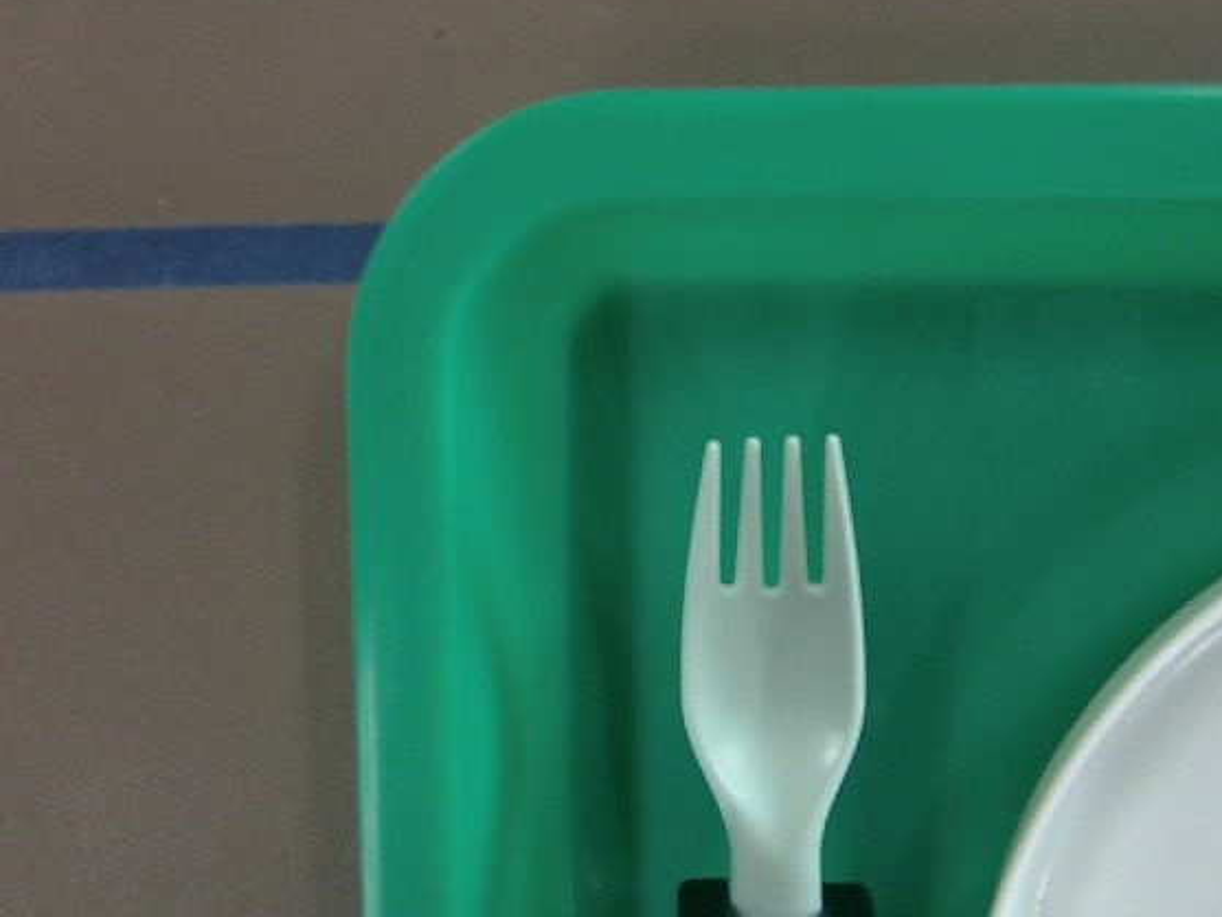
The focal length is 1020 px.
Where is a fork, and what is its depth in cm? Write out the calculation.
Position in the image: (773, 678)
Edge pixels: (681, 675), (865, 675)
Apparent span = 865 − 681 = 184 px
True span ≈ 2.7 cm
Depth = focal length × true span ÷ apparent span = 1020 × 2.7 ÷ 184 = 15.0 cm
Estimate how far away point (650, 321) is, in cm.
17.3
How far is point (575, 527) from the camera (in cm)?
17.6
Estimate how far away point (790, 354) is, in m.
0.173
